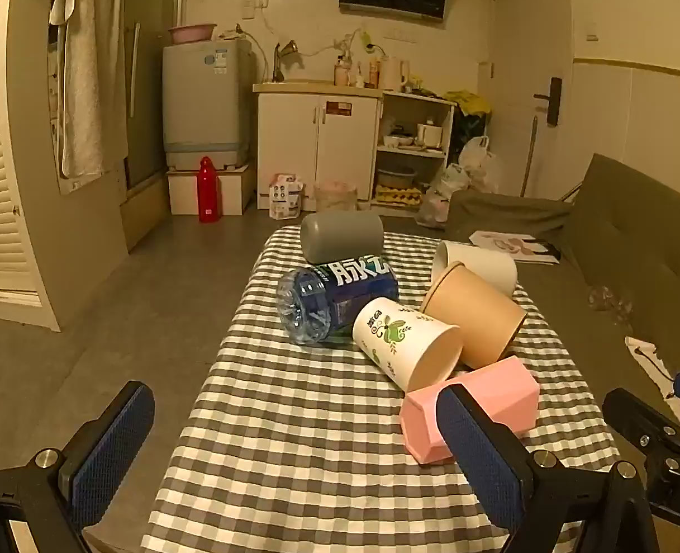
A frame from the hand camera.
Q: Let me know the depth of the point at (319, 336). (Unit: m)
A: 0.314 m
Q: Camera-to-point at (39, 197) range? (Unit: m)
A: 0.768 m
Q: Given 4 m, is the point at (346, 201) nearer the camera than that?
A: yep
